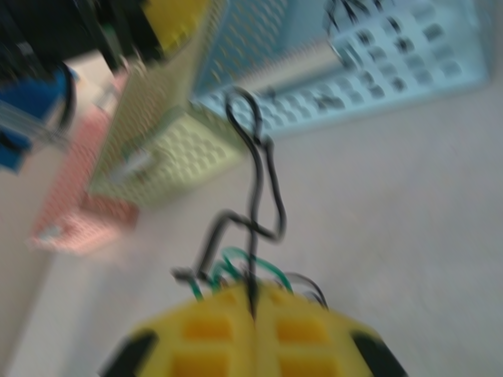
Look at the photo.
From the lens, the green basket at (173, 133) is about 283 millimetres away.
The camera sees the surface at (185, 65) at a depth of 533 millimetres.
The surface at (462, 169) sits 169 millimetres from the camera.
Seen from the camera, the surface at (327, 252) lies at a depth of 207 millimetres.
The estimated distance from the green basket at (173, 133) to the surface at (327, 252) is 171 millimetres.
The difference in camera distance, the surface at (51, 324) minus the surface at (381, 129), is 299 millimetres.
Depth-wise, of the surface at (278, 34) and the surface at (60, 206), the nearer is the surface at (278, 34).
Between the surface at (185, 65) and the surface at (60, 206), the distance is 343 millimetres.
